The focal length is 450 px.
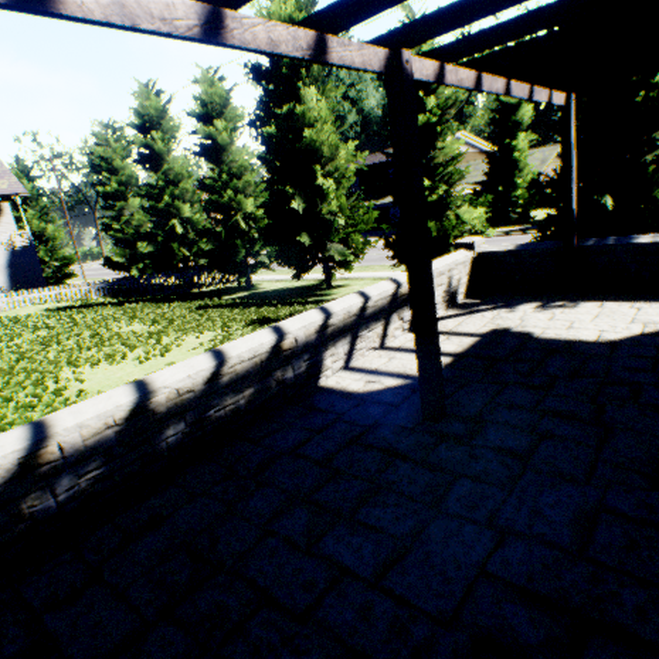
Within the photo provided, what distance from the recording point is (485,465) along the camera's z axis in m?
3.40

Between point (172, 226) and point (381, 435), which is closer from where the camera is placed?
point (381, 435)

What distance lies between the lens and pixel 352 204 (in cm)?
1860

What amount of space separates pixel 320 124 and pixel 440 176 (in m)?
5.38

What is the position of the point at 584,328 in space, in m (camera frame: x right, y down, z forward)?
(3.26, -0.02, 5.90)

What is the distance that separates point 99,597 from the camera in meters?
2.69

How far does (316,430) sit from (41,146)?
79681mm

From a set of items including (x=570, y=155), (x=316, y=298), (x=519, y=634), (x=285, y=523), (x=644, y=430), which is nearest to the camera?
(x=519, y=634)

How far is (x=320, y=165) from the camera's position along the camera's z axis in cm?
1884

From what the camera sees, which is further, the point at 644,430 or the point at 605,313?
the point at 605,313

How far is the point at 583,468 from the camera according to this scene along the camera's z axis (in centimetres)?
321

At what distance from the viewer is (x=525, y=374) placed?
15.8 ft

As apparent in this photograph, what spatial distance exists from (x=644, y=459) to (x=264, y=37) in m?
3.61

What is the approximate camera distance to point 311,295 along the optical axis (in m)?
19.1

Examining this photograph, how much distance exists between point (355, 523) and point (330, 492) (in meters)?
0.40

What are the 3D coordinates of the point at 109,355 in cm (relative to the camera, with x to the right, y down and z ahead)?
(-457, 53, 929)

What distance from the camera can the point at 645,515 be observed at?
2.72 metres

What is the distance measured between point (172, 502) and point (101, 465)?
2.06 feet

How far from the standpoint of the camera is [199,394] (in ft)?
13.6

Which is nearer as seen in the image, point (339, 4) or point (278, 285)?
point (339, 4)

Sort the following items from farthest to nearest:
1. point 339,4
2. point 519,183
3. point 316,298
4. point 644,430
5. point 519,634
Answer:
1. point 519,183
2. point 316,298
3. point 644,430
4. point 339,4
5. point 519,634

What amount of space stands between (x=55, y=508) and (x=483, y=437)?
3.33 metres

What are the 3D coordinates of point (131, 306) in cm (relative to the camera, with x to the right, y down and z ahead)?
(-745, -85, 1679)
